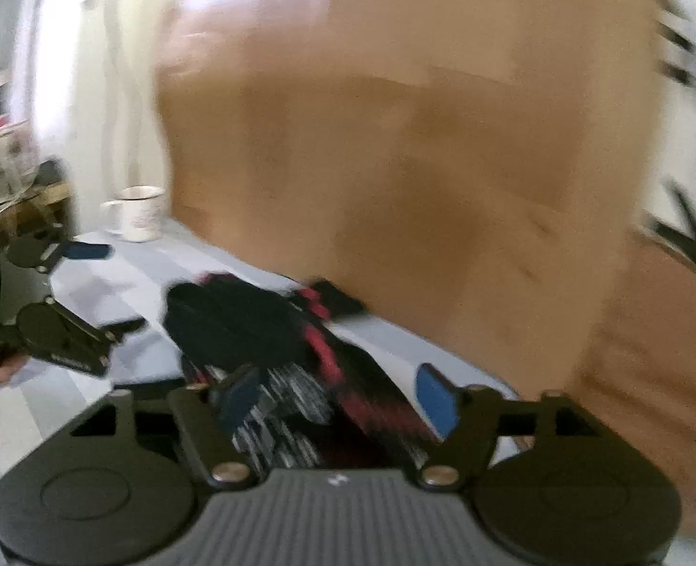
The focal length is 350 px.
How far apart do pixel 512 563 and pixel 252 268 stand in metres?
0.510

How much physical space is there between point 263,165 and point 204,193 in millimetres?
145

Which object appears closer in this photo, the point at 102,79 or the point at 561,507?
the point at 561,507

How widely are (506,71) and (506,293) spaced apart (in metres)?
0.209

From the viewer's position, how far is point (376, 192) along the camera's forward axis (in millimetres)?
366

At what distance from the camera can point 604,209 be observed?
24.3cm

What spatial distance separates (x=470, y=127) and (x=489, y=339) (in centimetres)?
20.9

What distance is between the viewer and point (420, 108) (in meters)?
0.308

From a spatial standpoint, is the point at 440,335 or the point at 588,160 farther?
the point at 440,335

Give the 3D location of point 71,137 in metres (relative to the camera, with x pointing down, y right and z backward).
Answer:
(-0.326, -0.598, -0.554)

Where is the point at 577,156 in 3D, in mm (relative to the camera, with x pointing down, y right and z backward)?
(-110, 195, -244)

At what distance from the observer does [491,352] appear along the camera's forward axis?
1.127 feet

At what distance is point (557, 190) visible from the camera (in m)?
0.264

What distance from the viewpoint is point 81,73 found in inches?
19.66

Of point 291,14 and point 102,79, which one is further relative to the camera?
point 102,79

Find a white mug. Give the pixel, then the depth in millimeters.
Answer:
(138,213), 538 millimeters

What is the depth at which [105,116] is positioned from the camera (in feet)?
1.944

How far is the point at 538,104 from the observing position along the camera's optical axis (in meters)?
0.248
